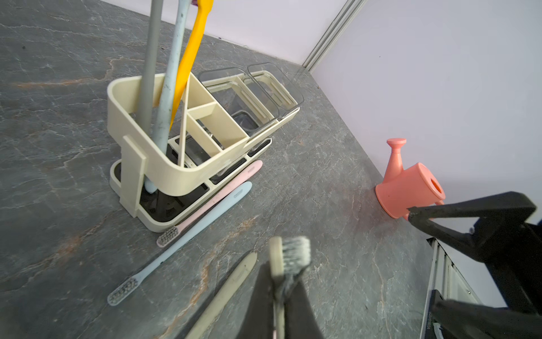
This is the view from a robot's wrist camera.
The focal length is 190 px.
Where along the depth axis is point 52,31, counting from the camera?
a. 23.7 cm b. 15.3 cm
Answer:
a
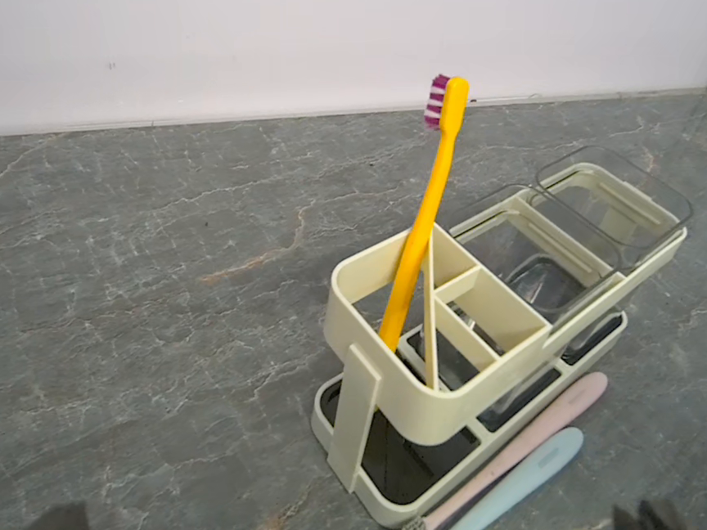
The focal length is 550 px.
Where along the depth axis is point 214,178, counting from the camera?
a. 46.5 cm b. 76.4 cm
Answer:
a
